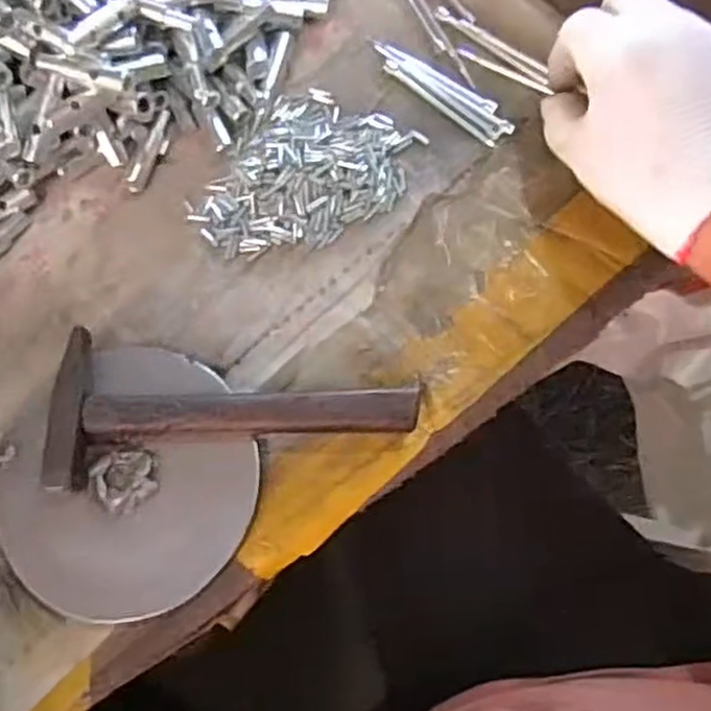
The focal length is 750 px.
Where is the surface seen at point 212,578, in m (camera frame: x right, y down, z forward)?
(-0.066, 0.103, 0.347)

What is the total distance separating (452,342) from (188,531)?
0.158m

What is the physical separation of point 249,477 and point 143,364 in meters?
0.079

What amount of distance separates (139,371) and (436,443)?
0.151m

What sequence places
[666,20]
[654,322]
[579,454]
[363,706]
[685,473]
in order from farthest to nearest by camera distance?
[579,454] > [685,473] > [654,322] > [363,706] > [666,20]

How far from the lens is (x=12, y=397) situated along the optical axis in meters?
0.373

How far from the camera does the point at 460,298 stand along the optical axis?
386mm

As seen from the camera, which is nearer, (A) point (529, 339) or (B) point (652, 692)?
(A) point (529, 339)

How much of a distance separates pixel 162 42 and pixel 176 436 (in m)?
0.202

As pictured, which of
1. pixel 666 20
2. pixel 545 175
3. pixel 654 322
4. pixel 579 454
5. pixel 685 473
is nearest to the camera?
pixel 666 20

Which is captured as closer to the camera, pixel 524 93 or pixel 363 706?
pixel 524 93

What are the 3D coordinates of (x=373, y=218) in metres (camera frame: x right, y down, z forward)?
(0.009, -0.073, 0.399)

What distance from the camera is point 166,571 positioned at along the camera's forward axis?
34.7 cm

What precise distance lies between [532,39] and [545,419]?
603 millimetres

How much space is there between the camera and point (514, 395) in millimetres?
379

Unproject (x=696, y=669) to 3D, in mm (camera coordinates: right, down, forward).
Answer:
(205, 189, 453)

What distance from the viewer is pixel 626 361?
639 millimetres

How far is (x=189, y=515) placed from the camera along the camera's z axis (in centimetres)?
35.1

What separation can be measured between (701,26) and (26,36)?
322 mm

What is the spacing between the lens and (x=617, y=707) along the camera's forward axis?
1.313 ft

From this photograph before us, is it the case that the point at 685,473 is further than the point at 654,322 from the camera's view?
Yes

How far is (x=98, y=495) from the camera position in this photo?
13.81 inches

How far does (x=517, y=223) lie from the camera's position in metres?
0.396
